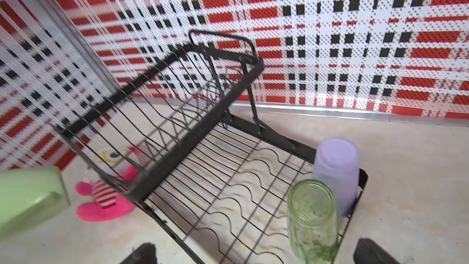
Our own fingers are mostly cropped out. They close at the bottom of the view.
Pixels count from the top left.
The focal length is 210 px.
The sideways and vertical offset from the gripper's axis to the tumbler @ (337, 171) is 12 cm to the right and 8 cm down.
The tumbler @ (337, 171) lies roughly 24 cm from the fingertips.
